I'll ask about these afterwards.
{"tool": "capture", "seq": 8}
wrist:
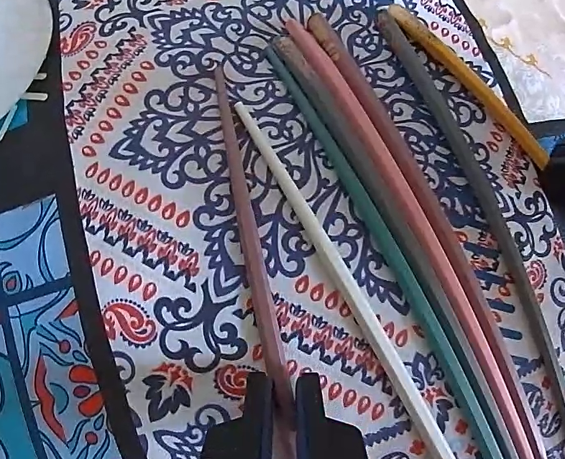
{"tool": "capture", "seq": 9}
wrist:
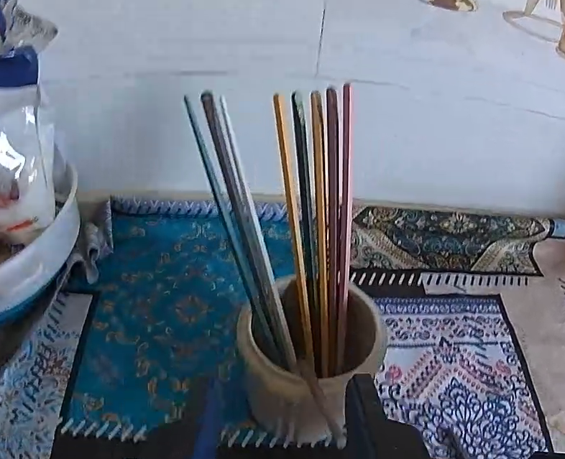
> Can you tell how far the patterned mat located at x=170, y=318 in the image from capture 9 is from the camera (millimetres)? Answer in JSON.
{"answer_mm": 381}
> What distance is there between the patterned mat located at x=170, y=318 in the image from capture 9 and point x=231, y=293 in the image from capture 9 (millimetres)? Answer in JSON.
{"answer_mm": 62}
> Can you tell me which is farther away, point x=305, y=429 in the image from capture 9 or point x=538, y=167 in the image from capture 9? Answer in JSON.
{"answer": "point x=538, y=167 in the image from capture 9"}
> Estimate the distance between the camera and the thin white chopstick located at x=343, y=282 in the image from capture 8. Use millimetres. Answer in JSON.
{"answer_mm": 135}
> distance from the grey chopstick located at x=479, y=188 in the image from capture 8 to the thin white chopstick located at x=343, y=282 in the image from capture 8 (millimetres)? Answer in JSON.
{"answer_mm": 63}
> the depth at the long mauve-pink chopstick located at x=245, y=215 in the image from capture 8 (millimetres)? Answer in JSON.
{"answer_mm": 136}
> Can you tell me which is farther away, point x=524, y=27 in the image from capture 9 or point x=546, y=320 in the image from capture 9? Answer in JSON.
{"answer": "point x=546, y=320 in the image from capture 9"}
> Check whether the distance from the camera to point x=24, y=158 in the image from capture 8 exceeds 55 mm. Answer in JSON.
{"answer": true}
